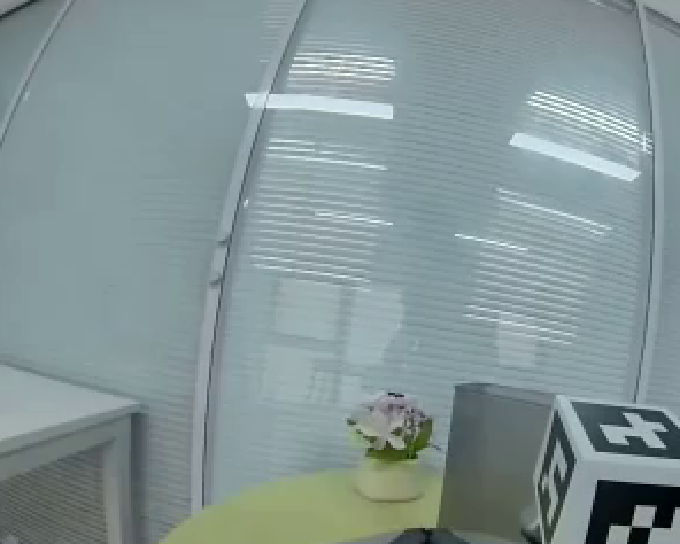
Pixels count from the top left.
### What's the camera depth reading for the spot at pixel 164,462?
30.9 inches

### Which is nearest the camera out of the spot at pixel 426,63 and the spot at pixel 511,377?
the spot at pixel 511,377

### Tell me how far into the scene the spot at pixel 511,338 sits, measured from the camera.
28.6 inches

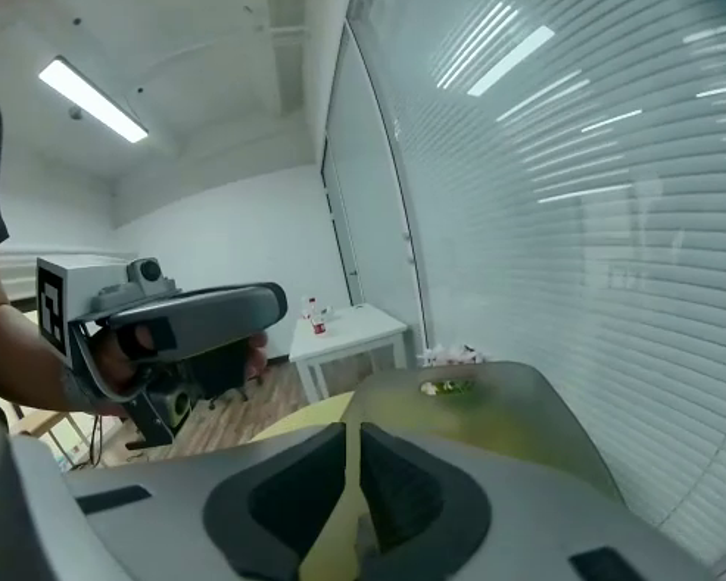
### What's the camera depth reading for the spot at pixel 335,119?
57.6 inches

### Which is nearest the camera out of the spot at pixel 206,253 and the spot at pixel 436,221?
the spot at pixel 436,221

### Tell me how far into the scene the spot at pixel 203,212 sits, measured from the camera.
94.3 inches

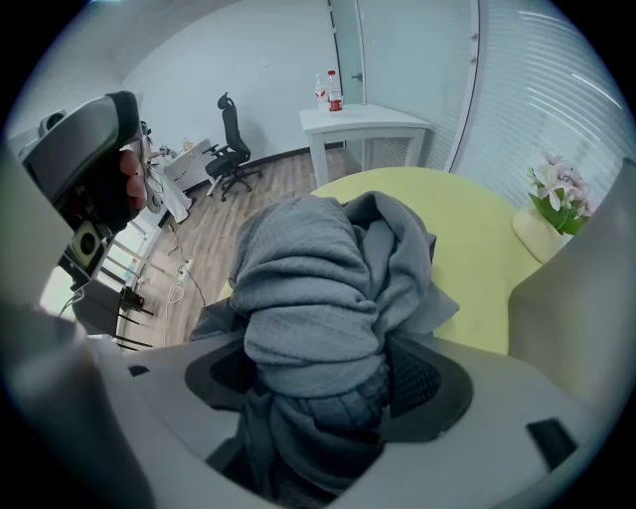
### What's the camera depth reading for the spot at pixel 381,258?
3.2 inches

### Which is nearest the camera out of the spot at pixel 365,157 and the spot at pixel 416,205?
the spot at pixel 416,205

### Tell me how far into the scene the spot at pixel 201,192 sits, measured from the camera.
81.2 inches

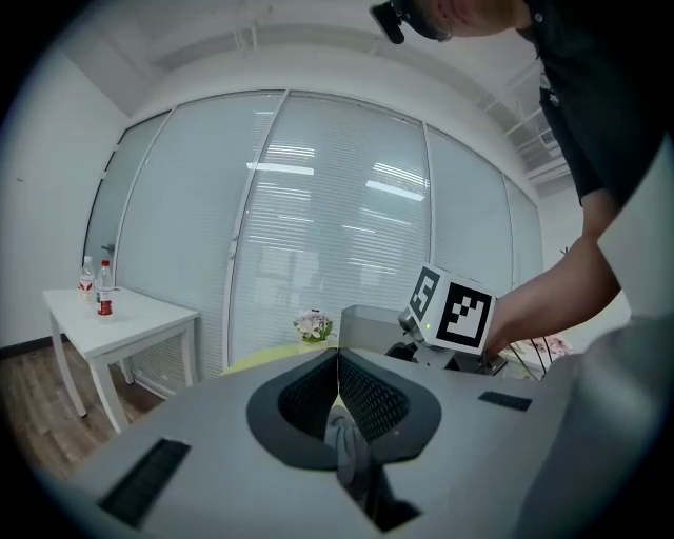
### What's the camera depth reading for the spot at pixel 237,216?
28.0 inches

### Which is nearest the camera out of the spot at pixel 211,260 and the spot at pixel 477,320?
the spot at pixel 477,320

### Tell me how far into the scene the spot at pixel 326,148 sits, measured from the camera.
31.9 inches

